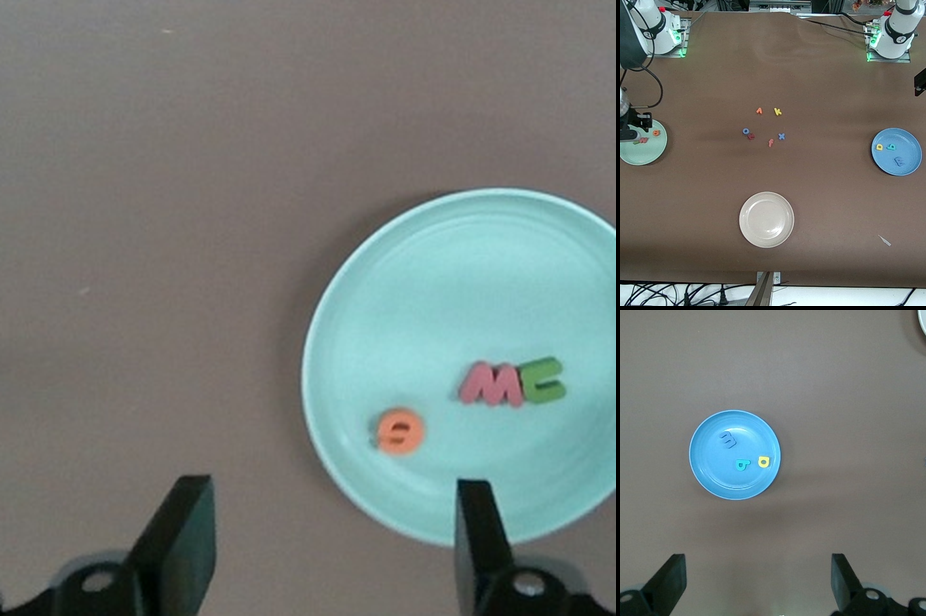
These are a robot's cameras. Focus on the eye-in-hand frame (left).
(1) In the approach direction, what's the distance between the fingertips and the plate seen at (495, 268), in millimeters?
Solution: Approximately 235 mm
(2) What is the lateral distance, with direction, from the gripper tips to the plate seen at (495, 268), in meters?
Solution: 0.071 m right
